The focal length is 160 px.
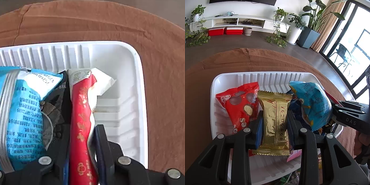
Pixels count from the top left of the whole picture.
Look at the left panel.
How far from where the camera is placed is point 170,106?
0.158 meters

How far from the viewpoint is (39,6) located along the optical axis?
0.901 ft

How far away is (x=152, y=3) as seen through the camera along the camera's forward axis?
3.440 ft

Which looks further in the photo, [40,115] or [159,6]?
[159,6]

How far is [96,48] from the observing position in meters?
0.170

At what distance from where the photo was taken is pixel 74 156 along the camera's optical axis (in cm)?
8.7

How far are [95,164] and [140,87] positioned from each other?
0.254 feet

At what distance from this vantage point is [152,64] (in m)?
0.186

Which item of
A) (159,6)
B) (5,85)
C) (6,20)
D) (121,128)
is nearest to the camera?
(5,85)

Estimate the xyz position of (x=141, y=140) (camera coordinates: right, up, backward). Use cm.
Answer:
(3.6, -3.5, -11.2)

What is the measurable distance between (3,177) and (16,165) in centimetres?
2.2

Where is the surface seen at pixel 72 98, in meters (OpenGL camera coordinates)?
(-0.014, -0.004, -0.114)

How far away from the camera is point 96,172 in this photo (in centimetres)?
8.4

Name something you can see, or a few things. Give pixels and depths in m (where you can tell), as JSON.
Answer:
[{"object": "dark packet", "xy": [56, 106]}, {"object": "long red-and-white packet", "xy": [83, 144], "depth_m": 0.091}, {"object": "blue packet", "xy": [8, 114], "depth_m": 0.087}, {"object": "tray", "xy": [140, 90], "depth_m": 0.135}]

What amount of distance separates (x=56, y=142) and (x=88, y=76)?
2.15 inches

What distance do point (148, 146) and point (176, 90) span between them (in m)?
0.071

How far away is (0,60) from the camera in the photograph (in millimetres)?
192

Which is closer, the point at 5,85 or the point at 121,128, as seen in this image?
the point at 5,85
